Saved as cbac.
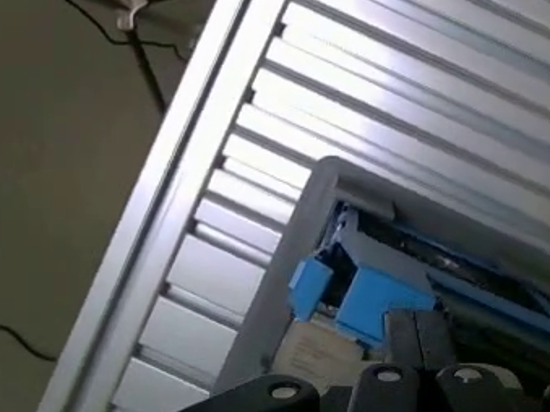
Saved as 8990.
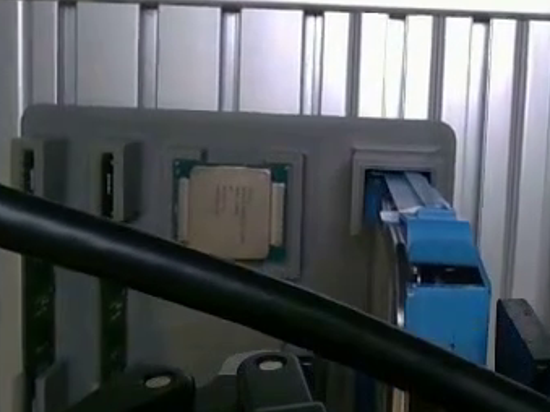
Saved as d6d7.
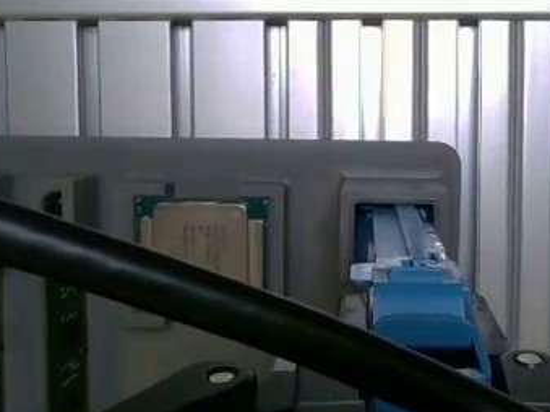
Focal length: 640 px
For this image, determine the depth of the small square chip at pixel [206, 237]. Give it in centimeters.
25 cm

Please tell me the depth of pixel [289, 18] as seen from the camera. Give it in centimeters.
26 cm

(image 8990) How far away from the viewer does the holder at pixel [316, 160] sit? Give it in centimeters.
30 cm

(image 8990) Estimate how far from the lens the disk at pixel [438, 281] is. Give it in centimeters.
15 cm

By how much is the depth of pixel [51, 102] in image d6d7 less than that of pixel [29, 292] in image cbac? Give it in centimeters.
101 cm

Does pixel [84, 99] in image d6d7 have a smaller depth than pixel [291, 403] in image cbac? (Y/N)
N

